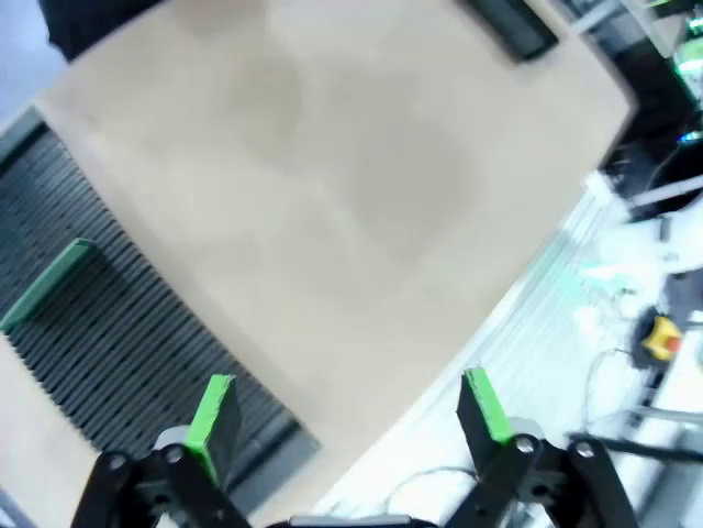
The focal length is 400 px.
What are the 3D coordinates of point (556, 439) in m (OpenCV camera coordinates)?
(0.410, 0.338, 0.673)

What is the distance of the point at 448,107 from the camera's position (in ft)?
1.637

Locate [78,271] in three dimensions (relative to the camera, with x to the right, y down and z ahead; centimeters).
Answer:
(-27.3, 0.1, 33.5)

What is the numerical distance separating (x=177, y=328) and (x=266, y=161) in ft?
0.662

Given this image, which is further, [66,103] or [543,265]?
[543,265]

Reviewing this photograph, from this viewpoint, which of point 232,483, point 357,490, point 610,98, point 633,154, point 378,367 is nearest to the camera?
point 232,483

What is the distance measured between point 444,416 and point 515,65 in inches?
22.98

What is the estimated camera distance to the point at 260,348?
15.66 inches

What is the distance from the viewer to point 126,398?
13.06 inches

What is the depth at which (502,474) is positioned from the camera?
0.083 meters

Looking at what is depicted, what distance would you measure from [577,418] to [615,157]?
1384 mm

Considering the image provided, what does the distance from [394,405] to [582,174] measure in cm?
47.0

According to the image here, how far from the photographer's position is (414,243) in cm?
46.0

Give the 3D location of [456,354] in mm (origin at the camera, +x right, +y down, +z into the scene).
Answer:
(126, 101, 460)

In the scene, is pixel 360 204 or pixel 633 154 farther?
pixel 633 154

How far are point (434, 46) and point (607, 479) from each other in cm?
57.4

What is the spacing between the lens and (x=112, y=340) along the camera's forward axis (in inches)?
13.26

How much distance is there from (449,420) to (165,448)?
0.591 m

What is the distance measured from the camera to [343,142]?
1.476 feet

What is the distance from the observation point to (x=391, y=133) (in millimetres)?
469

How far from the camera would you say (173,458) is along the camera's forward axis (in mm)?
90

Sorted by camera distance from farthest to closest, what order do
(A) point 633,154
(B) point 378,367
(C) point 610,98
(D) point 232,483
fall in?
1. (A) point 633,154
2. (C) point 610,98
3. (B) point 378,367
4. (D) point 232,483

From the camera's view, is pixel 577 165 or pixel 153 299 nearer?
pixel 153 299
